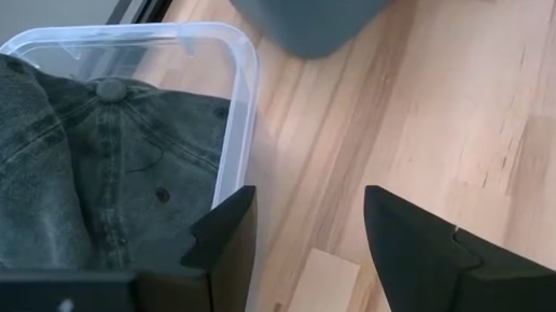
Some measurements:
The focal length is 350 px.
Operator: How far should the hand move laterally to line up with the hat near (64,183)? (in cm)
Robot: left 11 cm
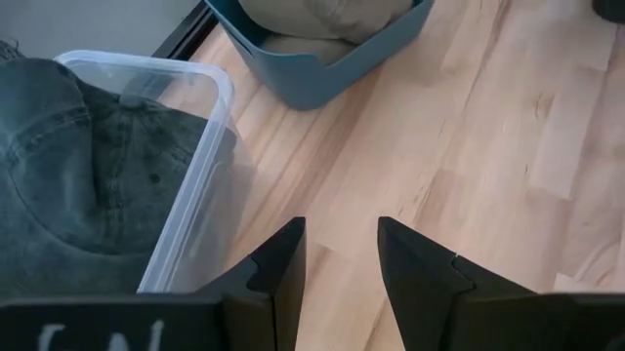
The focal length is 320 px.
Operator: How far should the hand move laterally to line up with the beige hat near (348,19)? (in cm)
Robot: right 2 cm
